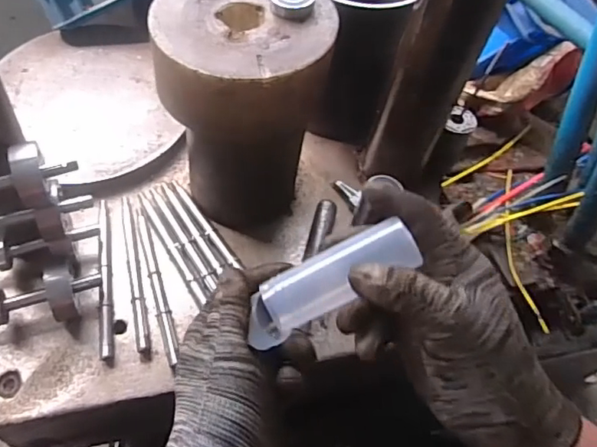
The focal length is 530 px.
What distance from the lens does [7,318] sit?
1.467 feet

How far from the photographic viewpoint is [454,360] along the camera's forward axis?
319mm

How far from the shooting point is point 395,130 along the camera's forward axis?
1.793ft

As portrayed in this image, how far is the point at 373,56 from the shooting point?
60.1cm

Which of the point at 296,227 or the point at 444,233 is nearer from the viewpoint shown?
the point at 444,233

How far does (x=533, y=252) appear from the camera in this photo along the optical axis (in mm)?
688

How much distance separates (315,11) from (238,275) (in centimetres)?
21.4

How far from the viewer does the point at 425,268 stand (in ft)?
1.19

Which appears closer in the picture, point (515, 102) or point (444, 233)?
point (444, 233)

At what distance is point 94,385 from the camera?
453mm

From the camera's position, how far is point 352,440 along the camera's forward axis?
0.84 m

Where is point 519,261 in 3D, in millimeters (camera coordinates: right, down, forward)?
(248, 38, 682)

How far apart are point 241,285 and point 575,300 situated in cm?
45.6

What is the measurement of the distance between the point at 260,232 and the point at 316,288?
18.4 cm

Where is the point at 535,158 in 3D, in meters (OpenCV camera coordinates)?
(0.308, -0.093, 0.770)

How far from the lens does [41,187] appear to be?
385 millimetres

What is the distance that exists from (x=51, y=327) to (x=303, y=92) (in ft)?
1.01

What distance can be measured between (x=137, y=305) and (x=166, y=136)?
0.631ft

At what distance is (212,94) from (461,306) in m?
0.21

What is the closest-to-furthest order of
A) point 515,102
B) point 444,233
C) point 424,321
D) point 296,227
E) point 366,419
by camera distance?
point 424,321 < point 444,233 < point 296,227 < point 515,102 < point 366,419

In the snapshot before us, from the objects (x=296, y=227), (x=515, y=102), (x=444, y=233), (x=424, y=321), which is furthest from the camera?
(x=515, y=102)

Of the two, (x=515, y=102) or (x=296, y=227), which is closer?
(x=296, y=227)

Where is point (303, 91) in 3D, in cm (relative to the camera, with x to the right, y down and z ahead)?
(0.3, -10.1, 40.1)
